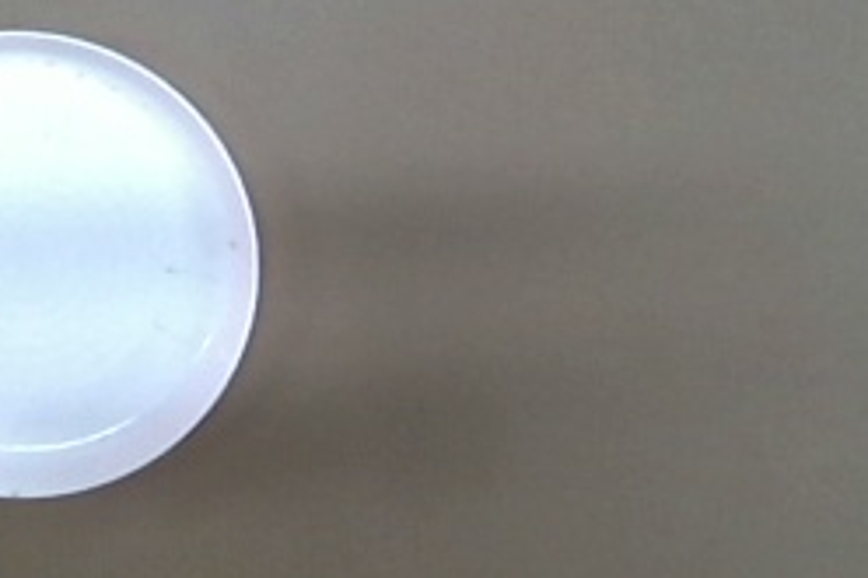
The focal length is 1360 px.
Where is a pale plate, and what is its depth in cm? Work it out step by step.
Location: (22, 264)
Edge pixels: (19, 33), (19, 499)
Apparent size = 499 − 33 = 466 px
True size ≈ 18.5 cm
Depth = focal length × true size ÷ apparent size = 1360 × 18.5 ÷ 466 = 54.0 cm
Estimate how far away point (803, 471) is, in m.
0.581
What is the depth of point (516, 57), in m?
0.538
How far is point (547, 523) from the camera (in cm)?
57.8
